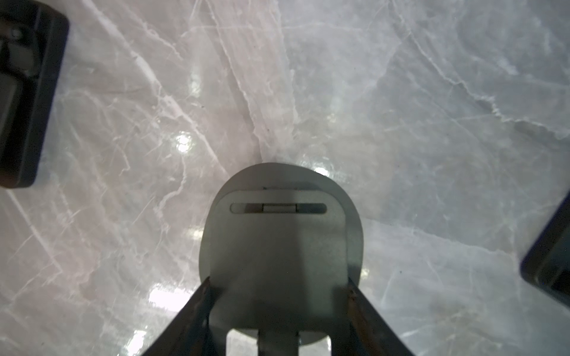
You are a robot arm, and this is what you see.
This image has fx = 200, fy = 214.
please estimate depth for point (x=136, y=124) Answer: about 13.7 centimeters
distance camera the phone stand near (x=277, y=234) Answer: about 8.7 centimeters
How far is the phone stand near (x=277, y=234) away from point (x=62, y=64)? Answer: about 18.3 centimeters
Find the real distance, not the image one, between point (x=467, y=306) and point (x=202, y=311). Answer: about 16.8 centimeters
Is point (x=202, y=311) farther from the camera than point (x=467, y=306)? Reply YES or NO. Answer: NO
Please determine how far apart point (x=60, y=86) and point (x=136, y=124) are. Answer: about 5.9 centimeters
So how far away from us is point (x=60, y=86) in this picture? Answer: about 13.8 centimeters
I'd like the distance from the camera to point (x=62, y=64). Answer: about 13.8 centimeters
